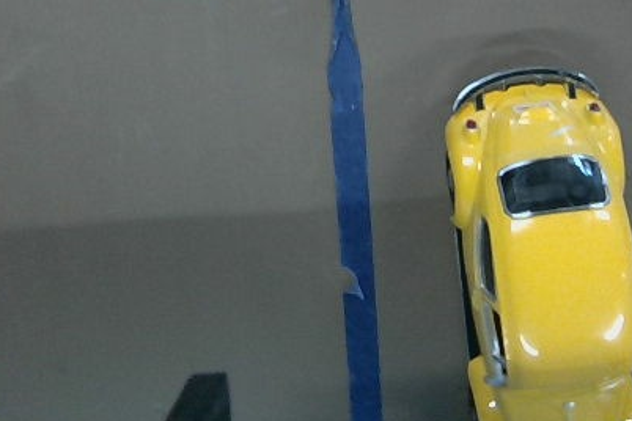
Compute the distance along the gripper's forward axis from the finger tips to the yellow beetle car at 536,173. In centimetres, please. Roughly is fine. About 3 cm along the axis.
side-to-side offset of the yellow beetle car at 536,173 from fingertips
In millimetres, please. Just about 26 mm to the right.
